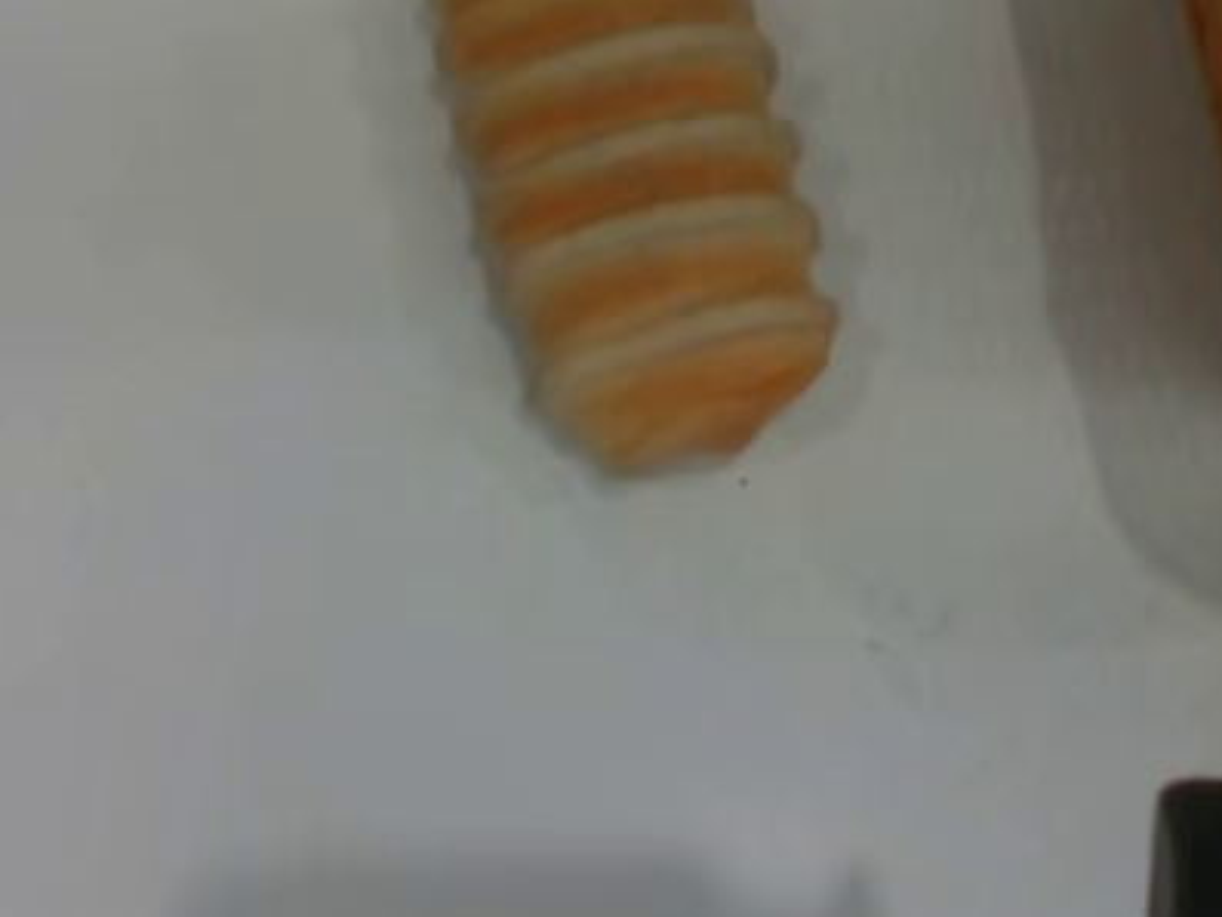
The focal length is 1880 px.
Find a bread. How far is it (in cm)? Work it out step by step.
Location: (647, 232)
Opposite edges: (459, 145), (773, 65)
Size in the image = sqrt((773 - 459)^2 + (145 - 65)^2) = 324 px
Actual size: about 5.5 cm
Depth = focal length * actual size / size in the image = 1880 * 5.5 / 324 = 31.9 cm
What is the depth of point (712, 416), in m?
0.32
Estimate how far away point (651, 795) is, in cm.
32.6
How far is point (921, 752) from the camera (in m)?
0.34
